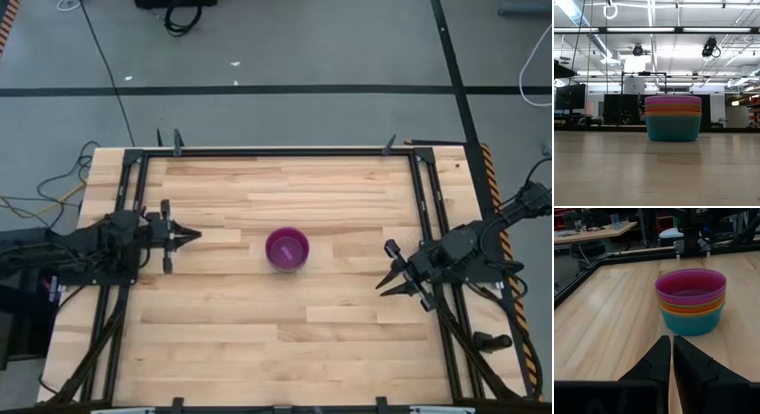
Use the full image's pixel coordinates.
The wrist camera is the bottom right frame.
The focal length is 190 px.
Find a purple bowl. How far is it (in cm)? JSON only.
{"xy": [690, 284], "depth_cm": 37.3}
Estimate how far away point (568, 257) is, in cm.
491.6
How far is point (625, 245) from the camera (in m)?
4.944
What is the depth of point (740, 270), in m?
0.528
